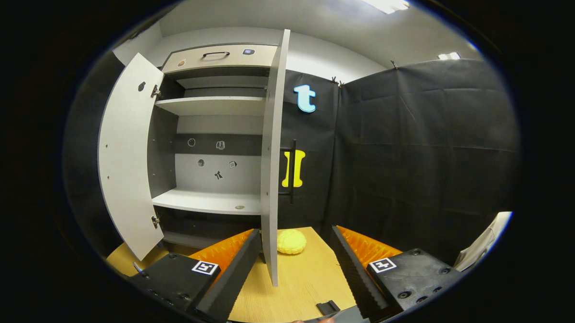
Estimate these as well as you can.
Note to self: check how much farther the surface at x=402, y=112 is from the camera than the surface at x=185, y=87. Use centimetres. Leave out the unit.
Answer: 9.1
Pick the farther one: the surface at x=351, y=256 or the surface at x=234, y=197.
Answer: surface at x=234, y=197
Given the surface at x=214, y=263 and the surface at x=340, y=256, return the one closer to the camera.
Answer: surface at x=214, y=263
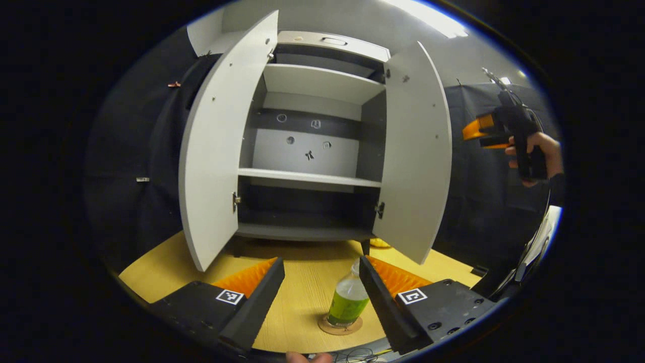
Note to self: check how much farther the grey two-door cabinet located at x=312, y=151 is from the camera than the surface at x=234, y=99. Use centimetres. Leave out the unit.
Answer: 44.8
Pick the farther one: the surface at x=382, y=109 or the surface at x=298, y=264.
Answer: surface at x=382, y=109
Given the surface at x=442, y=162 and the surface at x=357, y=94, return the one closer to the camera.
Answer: surface at x=442, y=162
